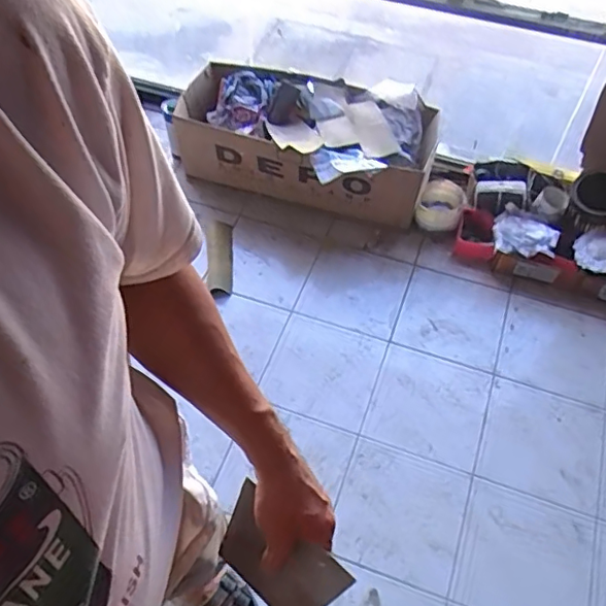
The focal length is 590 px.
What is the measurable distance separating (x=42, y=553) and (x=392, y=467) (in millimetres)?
1264

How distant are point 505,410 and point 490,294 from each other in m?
0.37

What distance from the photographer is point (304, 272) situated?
1770mm

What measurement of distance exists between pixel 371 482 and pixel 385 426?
155mm

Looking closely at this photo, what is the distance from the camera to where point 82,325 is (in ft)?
0.87

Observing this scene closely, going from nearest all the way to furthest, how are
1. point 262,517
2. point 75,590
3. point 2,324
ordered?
point 2,324 < point 75,590 < point 262,517

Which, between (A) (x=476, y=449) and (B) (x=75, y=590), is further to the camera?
(A) (x=476, y=449)

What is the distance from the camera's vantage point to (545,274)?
1.71m

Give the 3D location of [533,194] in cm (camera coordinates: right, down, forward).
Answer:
(69.0, -32.6, 175.6)

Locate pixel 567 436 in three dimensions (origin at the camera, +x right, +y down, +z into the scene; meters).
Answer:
(0.677, 0.342, 1.501)

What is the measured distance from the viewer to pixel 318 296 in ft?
5.68

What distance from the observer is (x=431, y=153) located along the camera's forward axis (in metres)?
1.71

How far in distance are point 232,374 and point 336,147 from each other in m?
1.26

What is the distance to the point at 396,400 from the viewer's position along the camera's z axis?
5.145 ft

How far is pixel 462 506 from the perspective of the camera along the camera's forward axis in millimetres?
1404

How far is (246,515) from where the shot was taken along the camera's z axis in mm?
618

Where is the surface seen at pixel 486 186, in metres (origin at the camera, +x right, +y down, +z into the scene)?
(0.569, -0.362, 1.812)

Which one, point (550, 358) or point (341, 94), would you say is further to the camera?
point (341, 94)

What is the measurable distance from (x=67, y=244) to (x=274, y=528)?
0.41 meters

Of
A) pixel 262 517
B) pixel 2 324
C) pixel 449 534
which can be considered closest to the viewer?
pixel 2 324

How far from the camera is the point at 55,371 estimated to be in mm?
256

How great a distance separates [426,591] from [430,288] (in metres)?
0.83
